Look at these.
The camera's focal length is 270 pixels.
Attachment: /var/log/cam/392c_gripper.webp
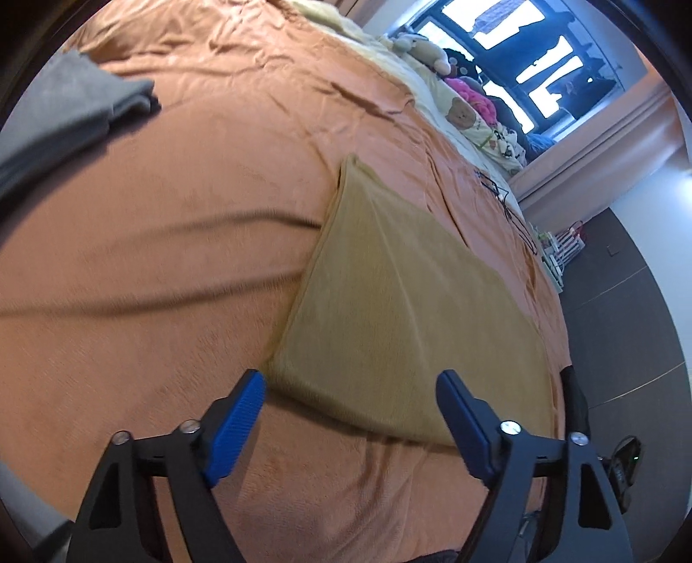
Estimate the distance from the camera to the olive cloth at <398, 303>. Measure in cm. 24.2 cm
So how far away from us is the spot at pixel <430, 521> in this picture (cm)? 15.8 cm
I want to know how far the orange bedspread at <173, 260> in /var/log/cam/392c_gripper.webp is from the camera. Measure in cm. 14.6 cm
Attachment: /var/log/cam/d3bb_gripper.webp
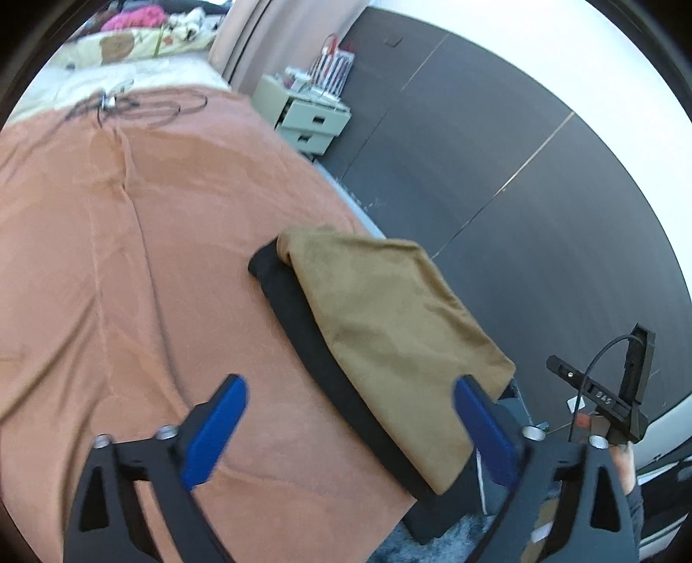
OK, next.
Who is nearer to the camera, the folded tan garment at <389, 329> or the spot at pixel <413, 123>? The folded tan garment at <389, 329>
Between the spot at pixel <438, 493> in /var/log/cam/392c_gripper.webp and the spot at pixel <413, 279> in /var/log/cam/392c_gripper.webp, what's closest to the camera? The spot at pixel <438, 493> in /var/log/cam/392c_gripper.webp
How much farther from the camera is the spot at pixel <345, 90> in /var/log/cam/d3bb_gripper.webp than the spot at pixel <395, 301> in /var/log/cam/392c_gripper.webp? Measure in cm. 95.8 cm
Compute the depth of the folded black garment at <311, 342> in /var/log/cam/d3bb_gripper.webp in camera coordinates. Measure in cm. 26.1 cm
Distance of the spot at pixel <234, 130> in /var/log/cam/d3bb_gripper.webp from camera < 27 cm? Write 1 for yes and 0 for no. 0
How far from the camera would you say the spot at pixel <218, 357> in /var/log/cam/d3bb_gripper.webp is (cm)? 22.6 cm
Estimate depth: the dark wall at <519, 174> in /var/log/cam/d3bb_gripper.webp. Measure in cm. 83.6 cm
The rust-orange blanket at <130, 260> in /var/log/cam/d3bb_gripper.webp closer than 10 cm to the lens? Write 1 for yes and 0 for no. 0
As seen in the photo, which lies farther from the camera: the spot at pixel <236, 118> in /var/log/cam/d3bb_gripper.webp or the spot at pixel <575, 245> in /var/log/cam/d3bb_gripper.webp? The spot at pixel <575, 245> in /var/log/cam/d3bb_gripper.webp
